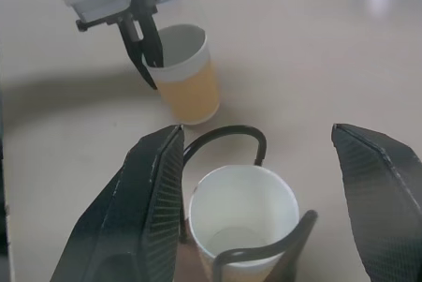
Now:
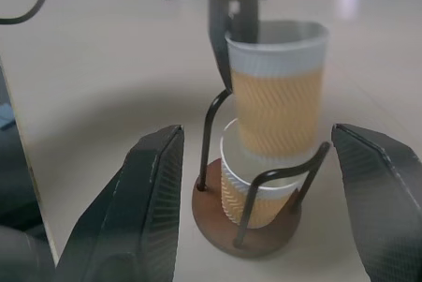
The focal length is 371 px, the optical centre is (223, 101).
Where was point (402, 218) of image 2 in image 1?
on the gripper
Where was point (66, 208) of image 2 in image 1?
[40, 250]
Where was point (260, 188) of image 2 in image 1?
[231, 264]
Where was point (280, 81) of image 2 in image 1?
moved
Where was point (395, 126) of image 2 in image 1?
hidden
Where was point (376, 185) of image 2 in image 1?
on the gripper
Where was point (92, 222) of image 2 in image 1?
on the gripper
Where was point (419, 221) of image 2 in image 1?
on the gripper
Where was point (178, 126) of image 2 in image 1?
on the gripper
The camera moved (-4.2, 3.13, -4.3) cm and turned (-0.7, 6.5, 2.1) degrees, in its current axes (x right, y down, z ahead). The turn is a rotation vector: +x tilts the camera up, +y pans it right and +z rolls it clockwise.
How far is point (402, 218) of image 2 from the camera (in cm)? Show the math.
In image 1: it moves with the camera, so can't triangulate
Depth ≈ 6.7 cm
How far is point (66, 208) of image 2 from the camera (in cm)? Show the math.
In image 1: (40, 250)
Lens distortion: small
Without the rotation = (40, 250) rotated by (0.7, -6.5, -2.1) degrees = (-9, 262)
Parallax in x = -9 - 66 = -75 px
Pixels from centre = -9 - 223 = -232 px
Depth = (focal length × move right - pixels from centre × move ahead) / parallax = (371 × (-4.2) - (-232) × (-4.3)) / (-75) = (-1558.2 - 997.6) / (-75) = -2555.8 / (-75) = 34.1 cm
